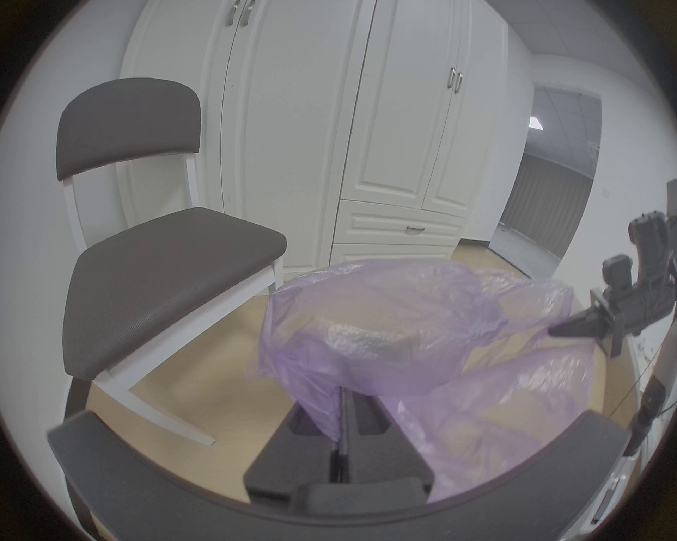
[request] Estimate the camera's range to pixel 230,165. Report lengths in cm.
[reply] 46 centimetres or so.
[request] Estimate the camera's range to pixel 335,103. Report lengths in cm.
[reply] 44 centimetres or so.
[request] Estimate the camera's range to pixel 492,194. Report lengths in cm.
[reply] 161 centimetres or so.
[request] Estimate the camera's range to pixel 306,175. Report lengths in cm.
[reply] 56 centimetres or so.
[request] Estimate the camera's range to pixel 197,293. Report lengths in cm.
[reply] 19 centimetres or so.
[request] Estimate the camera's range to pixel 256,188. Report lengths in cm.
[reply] 53 centimetres or so.
